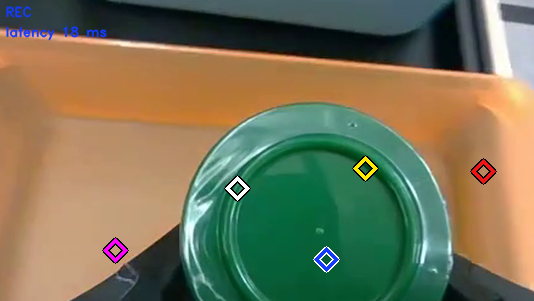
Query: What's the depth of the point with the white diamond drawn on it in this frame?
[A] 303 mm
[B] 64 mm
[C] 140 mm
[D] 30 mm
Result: B
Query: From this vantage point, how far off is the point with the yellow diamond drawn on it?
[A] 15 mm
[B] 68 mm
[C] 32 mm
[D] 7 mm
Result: B
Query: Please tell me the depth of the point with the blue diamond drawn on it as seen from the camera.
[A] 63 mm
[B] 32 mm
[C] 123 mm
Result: A
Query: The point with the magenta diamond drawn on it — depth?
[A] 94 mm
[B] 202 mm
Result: B
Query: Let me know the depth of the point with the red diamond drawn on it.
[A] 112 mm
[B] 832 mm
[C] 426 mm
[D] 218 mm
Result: D
